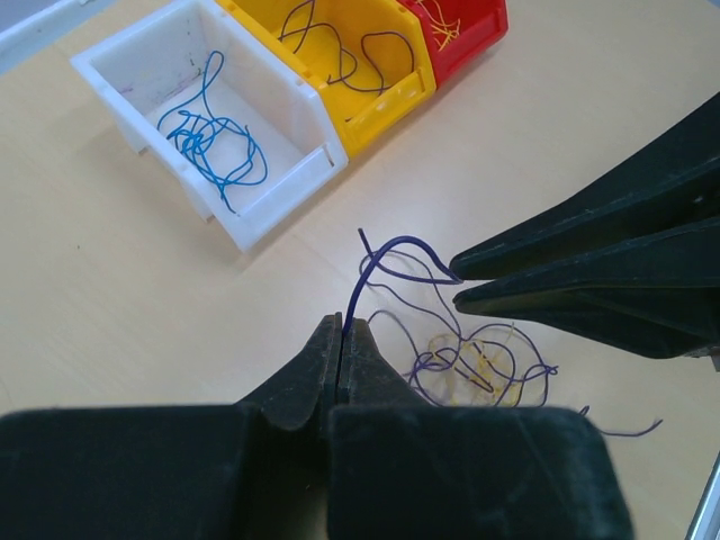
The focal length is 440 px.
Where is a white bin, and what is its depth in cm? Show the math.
Pixel: (143, 70)
Endpoints: (130, 27), (305, 199)
Apparent span = sqrt((305 - 130)^2 + (199 - 27)^2) = 245 px
Actual span ≈ 18.6 cm
Depth = focal length * actual span / apparent span = 440 * 18.6 / 245 = 33.4 cm
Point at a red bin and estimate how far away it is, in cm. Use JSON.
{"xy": [451, 47], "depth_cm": 41.4}
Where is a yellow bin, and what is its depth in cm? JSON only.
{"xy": [358, 50], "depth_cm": 43.7}
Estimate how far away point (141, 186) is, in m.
0.378
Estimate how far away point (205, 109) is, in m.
0.405
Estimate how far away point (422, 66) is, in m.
0.396
